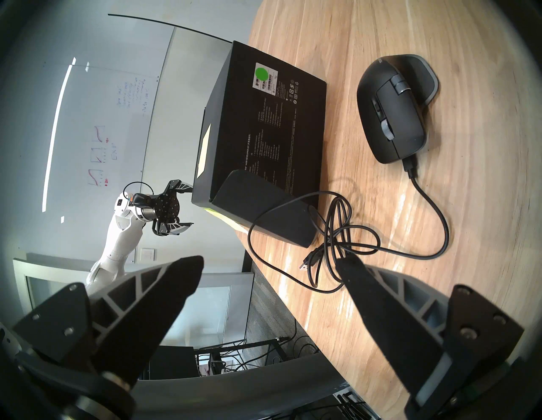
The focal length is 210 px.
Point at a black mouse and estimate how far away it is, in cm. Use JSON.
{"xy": [398, 85], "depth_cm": 15.4}
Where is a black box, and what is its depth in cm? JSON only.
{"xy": [262, 127], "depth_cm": 25.9}
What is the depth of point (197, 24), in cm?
158.1
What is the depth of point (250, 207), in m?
0.243
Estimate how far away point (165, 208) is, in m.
0.520
